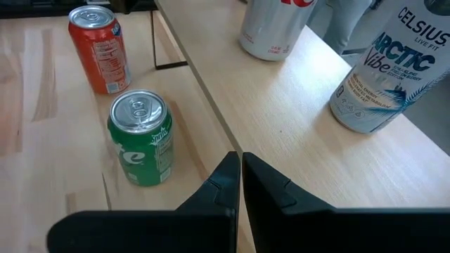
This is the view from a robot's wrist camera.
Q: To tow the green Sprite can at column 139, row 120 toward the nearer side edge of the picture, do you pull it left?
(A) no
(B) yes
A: B
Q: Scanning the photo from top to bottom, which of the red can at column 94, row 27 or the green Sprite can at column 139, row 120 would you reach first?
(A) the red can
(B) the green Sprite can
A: A
